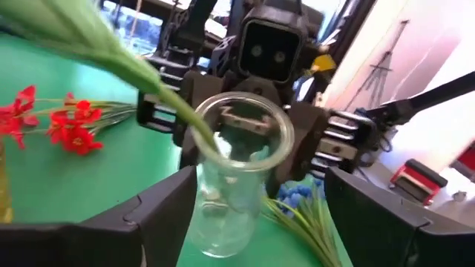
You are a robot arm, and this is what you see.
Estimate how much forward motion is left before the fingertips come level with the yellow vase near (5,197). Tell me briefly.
The yellow vase near (5,197): 6.8 cm.

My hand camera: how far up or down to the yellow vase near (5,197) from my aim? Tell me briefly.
Around 5.8 cm down, I think.

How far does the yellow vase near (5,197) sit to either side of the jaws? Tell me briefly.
It's 20.1 cm to the left.

